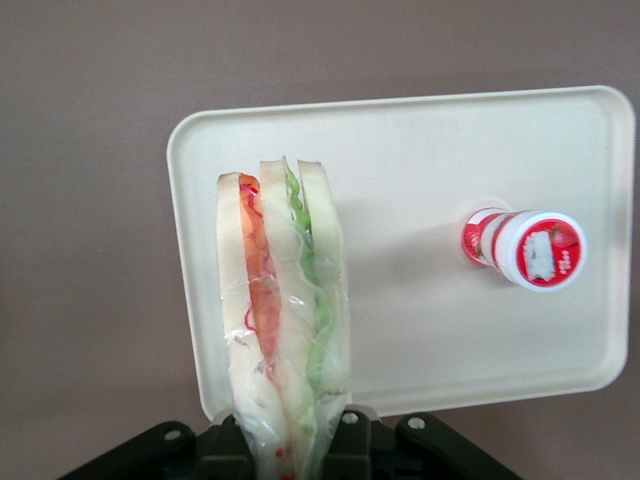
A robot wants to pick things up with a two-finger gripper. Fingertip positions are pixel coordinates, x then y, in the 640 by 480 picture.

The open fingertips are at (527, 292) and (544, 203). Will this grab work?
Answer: Yes

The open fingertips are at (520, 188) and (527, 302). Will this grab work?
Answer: Yes

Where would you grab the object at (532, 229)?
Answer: [[506, 295], [537, 195]]

